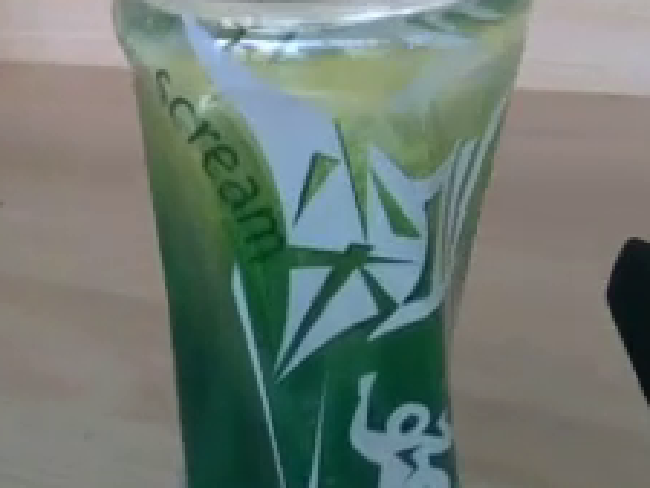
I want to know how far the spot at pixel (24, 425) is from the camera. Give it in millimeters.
About 282 millimeters.
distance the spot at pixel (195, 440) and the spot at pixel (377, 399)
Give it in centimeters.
Around 3.9 centimeters.
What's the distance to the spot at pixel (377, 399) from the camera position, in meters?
Maybe 0.172 meters.
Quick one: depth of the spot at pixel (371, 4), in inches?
Approximately 4.9 inches.
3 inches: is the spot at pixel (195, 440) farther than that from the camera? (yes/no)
yes
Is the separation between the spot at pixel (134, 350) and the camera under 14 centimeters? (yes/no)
no
